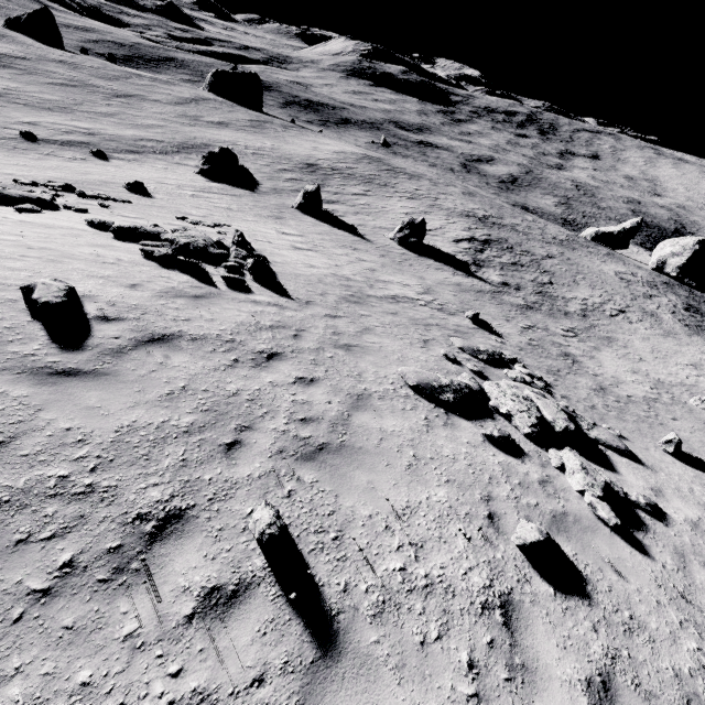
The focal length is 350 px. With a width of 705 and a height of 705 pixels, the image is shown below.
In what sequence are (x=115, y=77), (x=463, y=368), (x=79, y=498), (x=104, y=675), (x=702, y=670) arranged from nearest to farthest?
(x=104, y=675), (x=79, y=498), (x=702, y=670), (x=463, y=368), (x=115, y=77)

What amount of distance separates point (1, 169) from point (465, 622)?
32.5 metres

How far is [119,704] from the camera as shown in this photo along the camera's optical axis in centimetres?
274

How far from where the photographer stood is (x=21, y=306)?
6473 mm

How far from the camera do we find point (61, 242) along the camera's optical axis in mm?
9719

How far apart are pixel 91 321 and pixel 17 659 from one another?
218 inches

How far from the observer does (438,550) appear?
4.71 meters

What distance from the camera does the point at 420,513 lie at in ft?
17.0

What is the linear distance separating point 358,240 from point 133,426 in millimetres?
22547

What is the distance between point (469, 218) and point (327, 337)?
1446 inches

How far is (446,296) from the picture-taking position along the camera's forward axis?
1945 cm

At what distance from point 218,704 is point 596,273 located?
42347mm

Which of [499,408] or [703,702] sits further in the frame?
[499,408]

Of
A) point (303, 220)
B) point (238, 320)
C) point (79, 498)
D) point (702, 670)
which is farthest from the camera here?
point (303, 220)

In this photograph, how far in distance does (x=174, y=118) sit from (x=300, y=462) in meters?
62.3

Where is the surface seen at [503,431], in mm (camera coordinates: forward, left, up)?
(7664, -3293, -1712)

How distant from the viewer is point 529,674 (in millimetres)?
3680

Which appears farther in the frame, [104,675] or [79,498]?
[79,498]

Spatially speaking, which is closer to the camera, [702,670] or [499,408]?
[702,670]

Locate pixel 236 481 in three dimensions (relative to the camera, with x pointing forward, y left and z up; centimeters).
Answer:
(471, 155, -173)

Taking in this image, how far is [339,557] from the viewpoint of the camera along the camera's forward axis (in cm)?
425

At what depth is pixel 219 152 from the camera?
33125mm

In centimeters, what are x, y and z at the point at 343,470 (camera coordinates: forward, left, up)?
(543, 14, -183)
